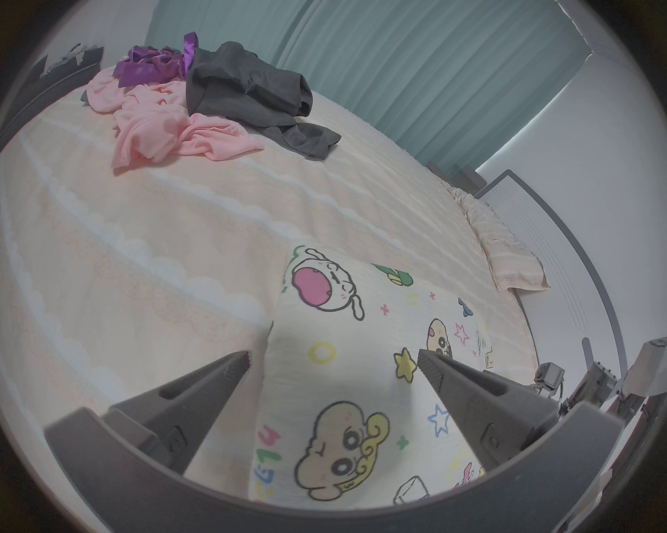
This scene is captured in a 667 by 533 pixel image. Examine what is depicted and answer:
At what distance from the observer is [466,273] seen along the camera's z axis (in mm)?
354

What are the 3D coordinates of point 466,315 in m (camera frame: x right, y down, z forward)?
(0.153, 0.056, 0.174)

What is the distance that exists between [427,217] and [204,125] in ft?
1.452

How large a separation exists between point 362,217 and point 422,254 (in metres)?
0.122

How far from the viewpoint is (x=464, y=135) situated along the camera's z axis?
103.6 cm

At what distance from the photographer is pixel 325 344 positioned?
0.272 ft

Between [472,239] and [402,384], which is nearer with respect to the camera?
[402,384]

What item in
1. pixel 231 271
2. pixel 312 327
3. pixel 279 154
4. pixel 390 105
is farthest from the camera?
pixel 390 105

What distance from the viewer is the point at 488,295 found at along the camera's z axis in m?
0.389

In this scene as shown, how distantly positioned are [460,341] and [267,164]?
288mm

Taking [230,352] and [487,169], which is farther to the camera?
[487,169]

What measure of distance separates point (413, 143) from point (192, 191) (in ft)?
5.221

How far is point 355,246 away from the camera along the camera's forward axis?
0.191 metres

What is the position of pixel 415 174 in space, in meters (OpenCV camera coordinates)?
(0.321, -0.360, 0.620)

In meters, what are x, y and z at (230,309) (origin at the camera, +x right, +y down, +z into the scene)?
(-0.063, 0.026, 0.100)

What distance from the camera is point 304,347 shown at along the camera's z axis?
0.256ft

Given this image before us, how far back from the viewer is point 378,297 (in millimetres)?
117

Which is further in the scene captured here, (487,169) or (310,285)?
(487,169)

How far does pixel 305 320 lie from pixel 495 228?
1037 mm

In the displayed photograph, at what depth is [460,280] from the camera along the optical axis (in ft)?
1.024

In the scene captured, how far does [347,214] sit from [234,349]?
7.15 inches

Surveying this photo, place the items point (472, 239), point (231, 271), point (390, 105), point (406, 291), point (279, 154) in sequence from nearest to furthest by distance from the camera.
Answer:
point (231, 271), point (406, 291), point (279, 154), point (472, 239), point (390, 105)

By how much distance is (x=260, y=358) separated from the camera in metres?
0.095
